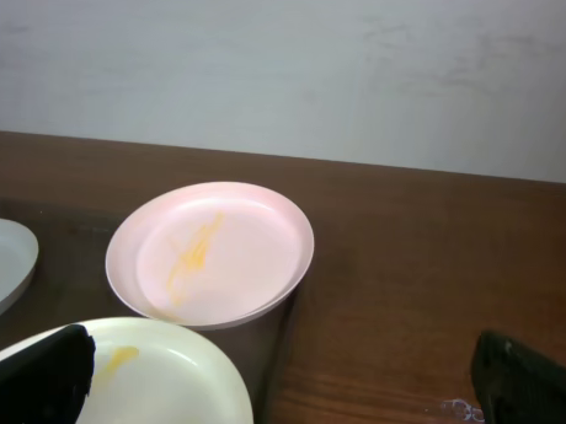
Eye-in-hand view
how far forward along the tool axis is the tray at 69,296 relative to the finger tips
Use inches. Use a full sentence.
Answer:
The remaining forward travel before the fingers are even with the tray at 69,296 is 8.1 in.
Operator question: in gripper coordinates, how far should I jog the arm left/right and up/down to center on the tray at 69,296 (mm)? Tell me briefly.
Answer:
You'd move 184 mm left and 147 mm down.
